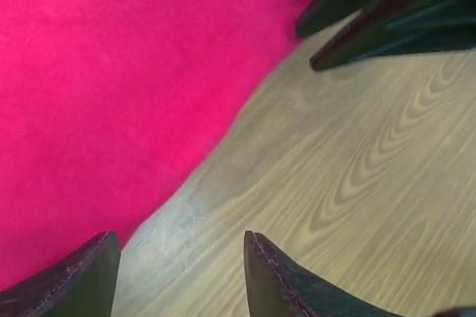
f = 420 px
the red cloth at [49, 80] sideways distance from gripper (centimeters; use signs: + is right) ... -6
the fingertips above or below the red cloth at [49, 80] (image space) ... below
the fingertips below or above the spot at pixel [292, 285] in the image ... above
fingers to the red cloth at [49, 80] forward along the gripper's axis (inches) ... 3
